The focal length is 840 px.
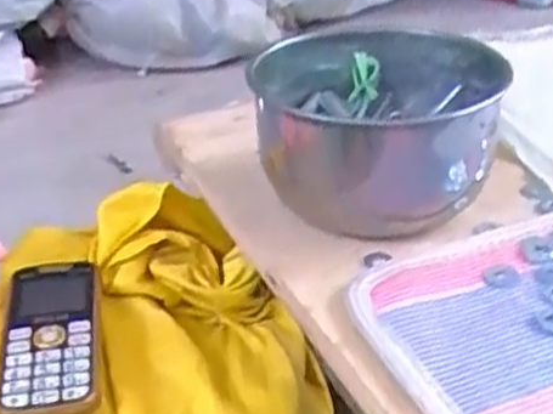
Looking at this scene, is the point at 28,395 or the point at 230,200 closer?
the point at 28,395

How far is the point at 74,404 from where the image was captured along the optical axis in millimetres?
486

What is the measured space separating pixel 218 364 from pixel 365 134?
18.0cm

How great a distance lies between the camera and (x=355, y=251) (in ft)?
1.716

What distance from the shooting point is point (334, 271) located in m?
0.504

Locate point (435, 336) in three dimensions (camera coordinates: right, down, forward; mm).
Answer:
(84, 68, 436)

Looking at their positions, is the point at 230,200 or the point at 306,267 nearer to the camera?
the point at 306,267

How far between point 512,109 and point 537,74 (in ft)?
0.206

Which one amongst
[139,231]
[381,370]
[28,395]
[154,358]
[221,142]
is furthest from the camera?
[221,142]

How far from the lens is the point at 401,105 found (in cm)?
65.6

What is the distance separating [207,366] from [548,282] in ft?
0.731

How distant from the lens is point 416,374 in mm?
412

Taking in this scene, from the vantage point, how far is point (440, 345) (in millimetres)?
431

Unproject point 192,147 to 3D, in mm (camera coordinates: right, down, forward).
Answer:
(-66, -47, 665)

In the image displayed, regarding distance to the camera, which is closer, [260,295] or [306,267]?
[306,267]

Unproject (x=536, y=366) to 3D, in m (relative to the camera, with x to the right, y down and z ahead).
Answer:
(0.132, 0.081, 0.421)

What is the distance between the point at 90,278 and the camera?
571 mm

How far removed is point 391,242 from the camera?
52.0cm

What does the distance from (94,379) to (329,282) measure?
0.153 metres

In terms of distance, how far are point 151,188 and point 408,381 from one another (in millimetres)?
284

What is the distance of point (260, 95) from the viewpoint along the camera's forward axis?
61.7cm

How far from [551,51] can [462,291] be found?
405 mm

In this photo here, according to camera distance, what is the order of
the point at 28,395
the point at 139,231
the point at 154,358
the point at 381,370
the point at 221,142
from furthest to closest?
the point at 221,142
the point at 139,231
the point at 154,358
the point at 28,395
the point at 381,370
